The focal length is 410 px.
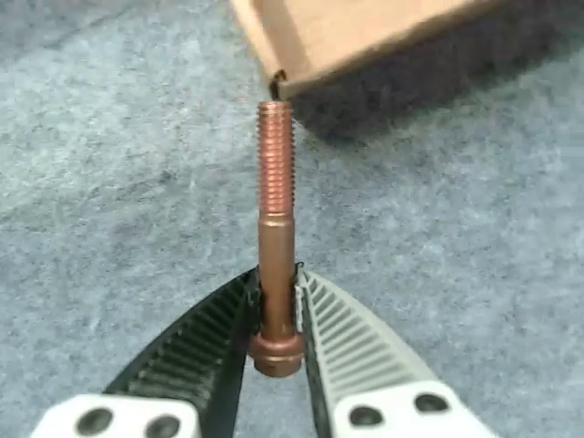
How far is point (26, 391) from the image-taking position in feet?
0.585

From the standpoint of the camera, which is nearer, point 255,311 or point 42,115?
point 255,311

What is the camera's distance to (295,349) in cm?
12.1

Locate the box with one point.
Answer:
(365, 37)

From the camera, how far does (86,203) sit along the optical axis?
165mm

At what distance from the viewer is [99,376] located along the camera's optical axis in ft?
0.582

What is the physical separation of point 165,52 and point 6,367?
0.149 m

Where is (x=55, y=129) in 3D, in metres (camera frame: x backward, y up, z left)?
(-0.160, 0.035, 0.092)

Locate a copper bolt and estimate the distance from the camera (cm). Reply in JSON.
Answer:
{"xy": [276, 210], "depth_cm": 11.3}

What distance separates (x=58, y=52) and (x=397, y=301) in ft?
0.544

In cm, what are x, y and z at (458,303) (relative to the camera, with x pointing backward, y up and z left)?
(-17.5, -3.6, -7.0)

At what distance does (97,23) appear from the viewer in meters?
0.154

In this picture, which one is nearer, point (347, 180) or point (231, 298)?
point (231, 298)

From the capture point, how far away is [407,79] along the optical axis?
0.159 metres

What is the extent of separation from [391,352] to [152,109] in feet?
0.409

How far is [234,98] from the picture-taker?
0.521 ft

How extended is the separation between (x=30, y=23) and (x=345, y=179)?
0.437 ft

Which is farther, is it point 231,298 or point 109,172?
point 109,172

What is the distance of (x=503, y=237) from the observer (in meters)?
0.170
